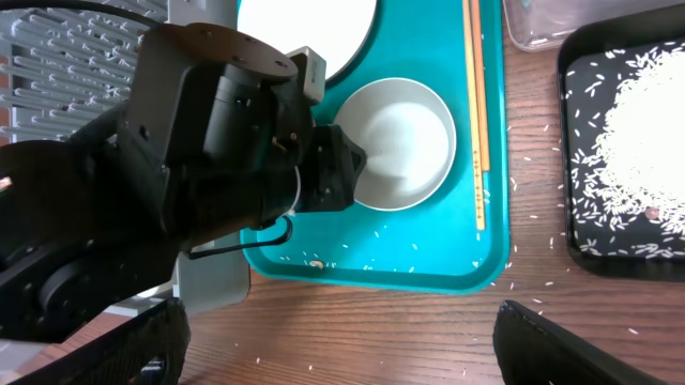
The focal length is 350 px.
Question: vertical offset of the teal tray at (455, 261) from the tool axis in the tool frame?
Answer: down: 12.7 centimetres

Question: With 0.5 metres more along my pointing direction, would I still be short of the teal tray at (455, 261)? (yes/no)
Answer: no

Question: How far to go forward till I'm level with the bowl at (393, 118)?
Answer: 28.4 centimetres

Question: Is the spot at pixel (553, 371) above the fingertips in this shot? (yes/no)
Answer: no

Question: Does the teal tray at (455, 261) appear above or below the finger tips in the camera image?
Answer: above

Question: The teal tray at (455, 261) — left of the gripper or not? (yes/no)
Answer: no

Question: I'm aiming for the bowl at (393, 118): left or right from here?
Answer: right

